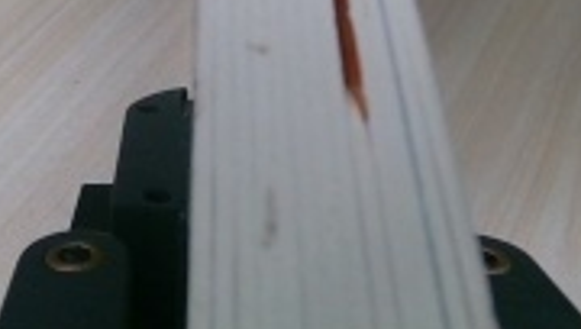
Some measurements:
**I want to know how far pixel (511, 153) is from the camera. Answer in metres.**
0.204 m

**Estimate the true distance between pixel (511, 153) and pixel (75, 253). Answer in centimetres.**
15.0 cm

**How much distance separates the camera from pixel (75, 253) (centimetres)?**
8.1 cm

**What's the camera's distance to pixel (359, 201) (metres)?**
0.070 m

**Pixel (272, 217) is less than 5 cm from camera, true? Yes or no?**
no

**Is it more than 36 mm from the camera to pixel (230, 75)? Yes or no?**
yes

